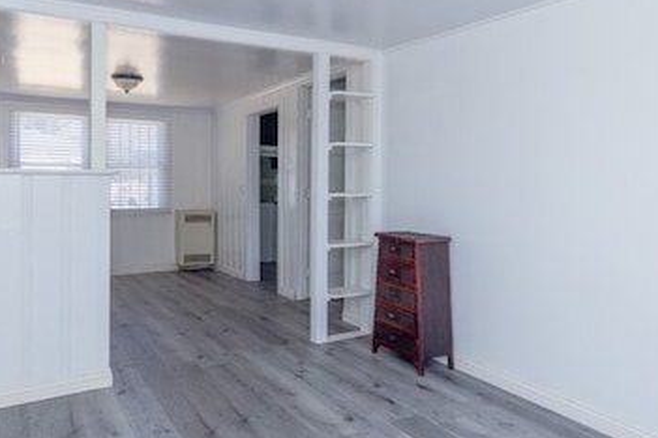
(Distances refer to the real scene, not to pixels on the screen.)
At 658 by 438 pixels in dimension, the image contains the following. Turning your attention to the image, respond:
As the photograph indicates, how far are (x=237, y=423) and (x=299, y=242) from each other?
2.73 m

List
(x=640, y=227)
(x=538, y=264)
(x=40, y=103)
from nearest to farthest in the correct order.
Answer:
(x=640, y=227)
(x=538, y=264)
(x=40, y=103)

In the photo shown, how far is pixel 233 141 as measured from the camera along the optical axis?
626 cm

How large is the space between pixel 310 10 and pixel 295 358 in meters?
2.23

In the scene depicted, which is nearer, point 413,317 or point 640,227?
point 640,227

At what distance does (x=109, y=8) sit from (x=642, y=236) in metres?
3.00

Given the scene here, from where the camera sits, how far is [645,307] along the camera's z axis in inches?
98.5

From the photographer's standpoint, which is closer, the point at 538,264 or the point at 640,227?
the point at 640,227

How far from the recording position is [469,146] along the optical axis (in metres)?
3.33

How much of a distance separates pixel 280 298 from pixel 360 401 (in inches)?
96.9

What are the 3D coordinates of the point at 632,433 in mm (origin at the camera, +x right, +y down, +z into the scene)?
(1393, 987, 2554)

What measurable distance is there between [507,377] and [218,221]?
14.6ft

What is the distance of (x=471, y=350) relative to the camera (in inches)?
133

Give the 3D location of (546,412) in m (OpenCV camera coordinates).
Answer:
(1.13, 1.02, 2.87)

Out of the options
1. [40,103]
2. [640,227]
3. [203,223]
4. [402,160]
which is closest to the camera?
[640,227]

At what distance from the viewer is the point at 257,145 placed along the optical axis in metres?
5.96

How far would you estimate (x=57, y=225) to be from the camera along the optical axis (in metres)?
2.78

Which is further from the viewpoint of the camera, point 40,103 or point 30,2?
point 40,103

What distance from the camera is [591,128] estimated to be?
2.68 m

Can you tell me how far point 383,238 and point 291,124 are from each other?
6.81 feet

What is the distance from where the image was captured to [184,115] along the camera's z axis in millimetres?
6601

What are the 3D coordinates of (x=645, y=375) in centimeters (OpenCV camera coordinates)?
(143, 71, 251)

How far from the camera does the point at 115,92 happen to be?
5.51 metres
